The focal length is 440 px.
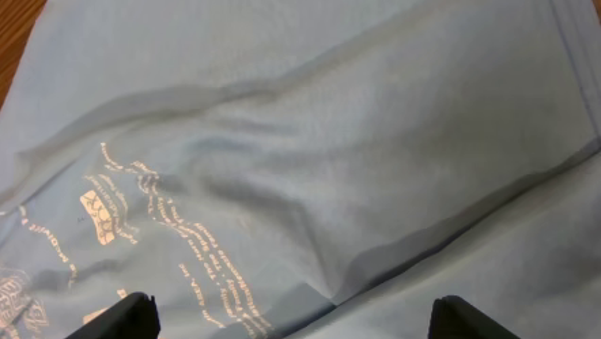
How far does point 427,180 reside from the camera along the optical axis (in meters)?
0.225

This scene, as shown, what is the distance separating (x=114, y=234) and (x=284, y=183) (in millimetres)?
142

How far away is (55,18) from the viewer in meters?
0.282

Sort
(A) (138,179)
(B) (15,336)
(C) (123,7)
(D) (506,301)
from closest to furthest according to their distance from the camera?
(D) (506,301) → (C) (123,7) → (A) (138,179) → (B) (15,336)

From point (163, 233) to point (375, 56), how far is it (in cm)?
18.1

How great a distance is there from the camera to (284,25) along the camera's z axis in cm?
22.9

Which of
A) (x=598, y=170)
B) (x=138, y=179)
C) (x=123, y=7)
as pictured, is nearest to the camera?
(x=598, y=170)

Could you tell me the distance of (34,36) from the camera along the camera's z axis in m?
0.292

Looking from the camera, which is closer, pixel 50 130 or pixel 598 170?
pixel 598 170

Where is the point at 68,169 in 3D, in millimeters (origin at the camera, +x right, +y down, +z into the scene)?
(-167, 0, 314)

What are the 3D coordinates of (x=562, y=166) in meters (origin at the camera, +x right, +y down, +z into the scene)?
(0.119, -0.001, 0.201)

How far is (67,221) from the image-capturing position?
328 millimetres

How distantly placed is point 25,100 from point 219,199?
0.551 ft

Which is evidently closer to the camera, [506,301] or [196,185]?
[506,301]

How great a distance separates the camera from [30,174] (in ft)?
1.085

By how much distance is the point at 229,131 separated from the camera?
25.8 centimetres

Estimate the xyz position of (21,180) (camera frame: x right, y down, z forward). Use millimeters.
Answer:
(-217, 8, 336)

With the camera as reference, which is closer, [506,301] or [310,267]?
[506,301]

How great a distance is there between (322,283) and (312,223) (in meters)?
0.038

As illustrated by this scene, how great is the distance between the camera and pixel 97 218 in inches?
12.41

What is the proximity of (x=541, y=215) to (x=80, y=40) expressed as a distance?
0.936 ft

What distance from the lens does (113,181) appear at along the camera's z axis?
0.301 m

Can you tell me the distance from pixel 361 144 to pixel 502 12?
0.089m
